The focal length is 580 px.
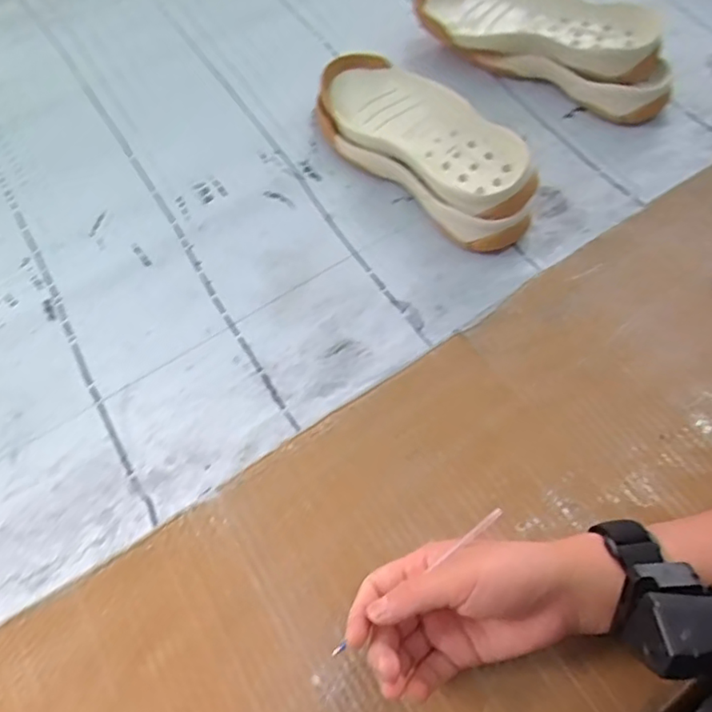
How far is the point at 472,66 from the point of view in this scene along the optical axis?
65.1 cm

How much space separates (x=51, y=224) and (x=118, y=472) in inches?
10.98

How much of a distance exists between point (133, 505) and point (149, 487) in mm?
16

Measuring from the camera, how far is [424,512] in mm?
391

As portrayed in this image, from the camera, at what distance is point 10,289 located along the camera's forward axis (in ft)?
1.77

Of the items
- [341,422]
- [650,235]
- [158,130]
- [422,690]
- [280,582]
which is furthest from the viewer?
[158,130]

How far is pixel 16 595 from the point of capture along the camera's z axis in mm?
410

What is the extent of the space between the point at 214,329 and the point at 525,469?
27.8 cm

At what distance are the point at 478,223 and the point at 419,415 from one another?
7.33 inches

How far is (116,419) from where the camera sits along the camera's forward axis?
470 mm

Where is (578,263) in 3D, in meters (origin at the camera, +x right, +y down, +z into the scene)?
(0.177, -0.074, 0.464)

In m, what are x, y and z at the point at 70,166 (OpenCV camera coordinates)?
(-0.301, -0.200, 0.610)

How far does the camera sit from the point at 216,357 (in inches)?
19.28

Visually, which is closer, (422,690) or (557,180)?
(422,690)

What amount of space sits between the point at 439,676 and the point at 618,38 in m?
0.60

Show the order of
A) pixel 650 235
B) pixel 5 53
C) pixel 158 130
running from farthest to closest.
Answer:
1. pixel 5 53
2. pixel 158 130
3. pixel 650 235

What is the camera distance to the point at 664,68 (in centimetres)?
57.0

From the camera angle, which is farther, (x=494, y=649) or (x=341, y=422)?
(x=341, y=422)

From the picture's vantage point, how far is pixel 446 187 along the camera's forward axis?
0.51 metres

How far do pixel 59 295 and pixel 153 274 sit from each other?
8.7cm

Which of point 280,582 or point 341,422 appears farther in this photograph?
point 341,422

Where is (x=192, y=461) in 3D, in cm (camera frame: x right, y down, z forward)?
(-12.6, 8.1, 45.1)

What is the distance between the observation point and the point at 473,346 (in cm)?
43.9
